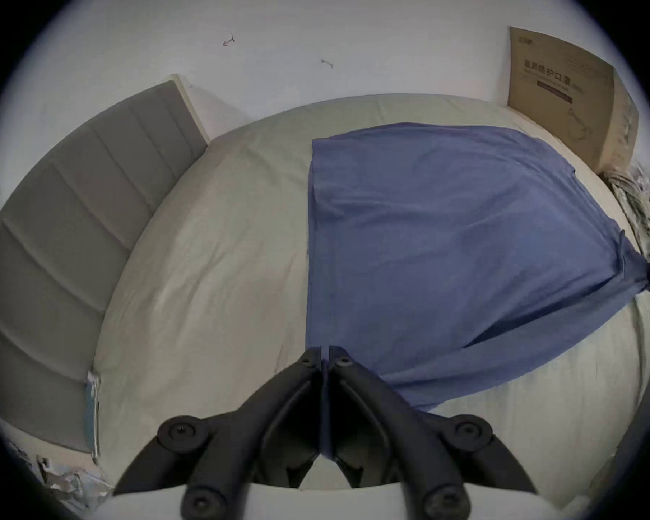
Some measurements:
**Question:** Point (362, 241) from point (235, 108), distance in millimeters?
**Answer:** 880

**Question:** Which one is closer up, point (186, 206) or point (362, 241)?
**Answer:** point (362, 241)

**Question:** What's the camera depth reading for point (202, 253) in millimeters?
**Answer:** 267

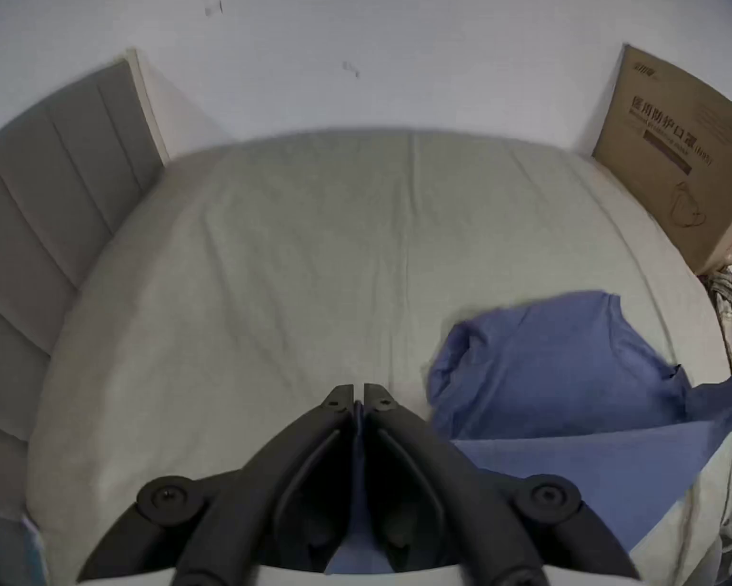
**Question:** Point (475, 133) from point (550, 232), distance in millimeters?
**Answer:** 457

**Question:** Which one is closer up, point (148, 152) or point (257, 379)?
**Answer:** point (257, 379)

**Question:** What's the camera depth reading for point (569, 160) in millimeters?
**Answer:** 635

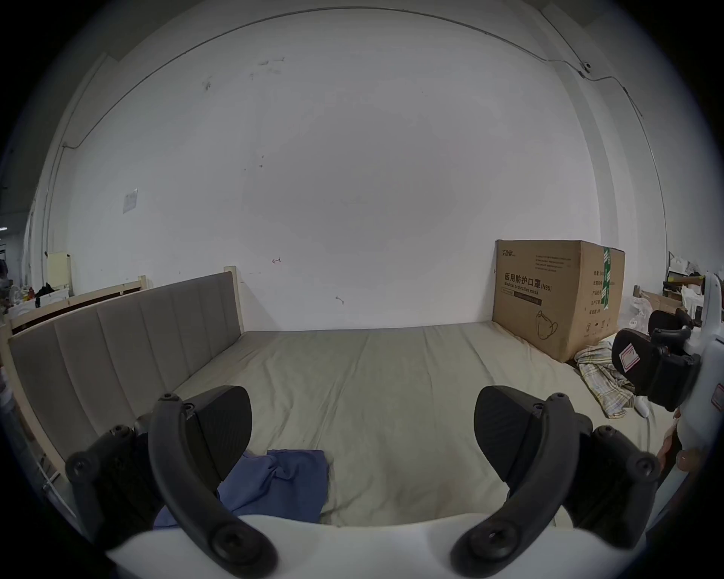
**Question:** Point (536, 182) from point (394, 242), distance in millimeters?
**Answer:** 1090

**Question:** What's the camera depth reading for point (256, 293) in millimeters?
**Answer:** 1111

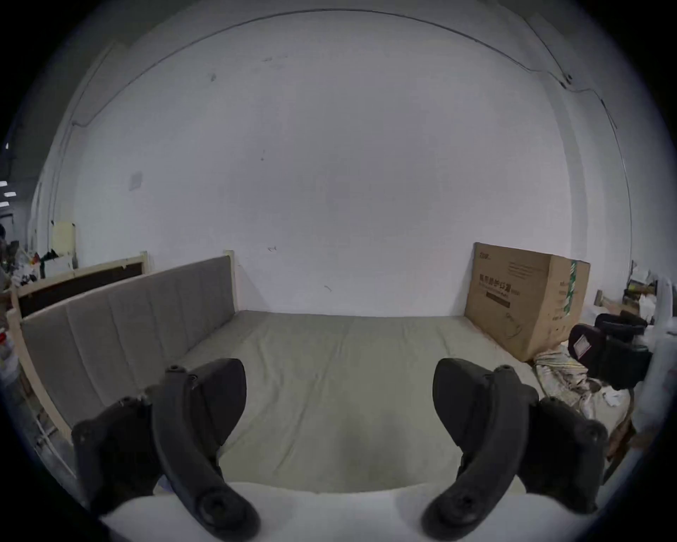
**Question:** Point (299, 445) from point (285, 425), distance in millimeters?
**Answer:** 75

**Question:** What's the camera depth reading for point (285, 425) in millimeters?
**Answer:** 415

